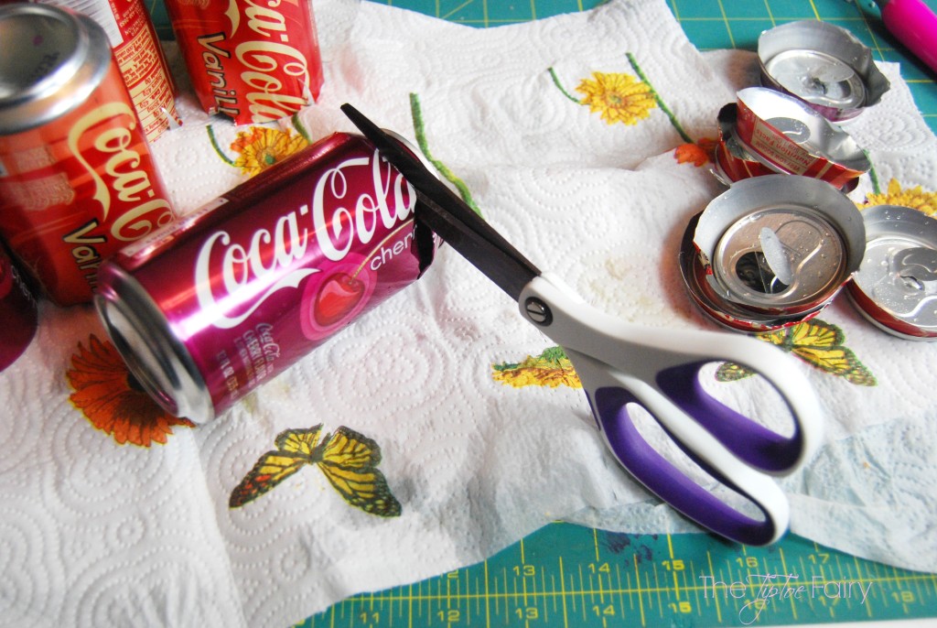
Identify the larger of the pair of scissors and the scissor blade at pixel (x=452, y=214). Use a full sentence.
Judging true size, the larger of the pair of scissors and the scissor blade at pixel (x=452, y=214) is the pair of scissors.
How long is the pink coca-cola cherry can at pixel (x=261, y=276), as best you can tell? Use a full sentence.
The object referred to as the pink coca-cola cherry can at pixel (x=261, y=276) is roughly 0.112 meters long.
Do you know how wide the cut can lid at pixel (x=773, y=251) is? Use a full sentence.
The width of the cut can lid at pixel (x=773, y=251) is 0.060 meters.
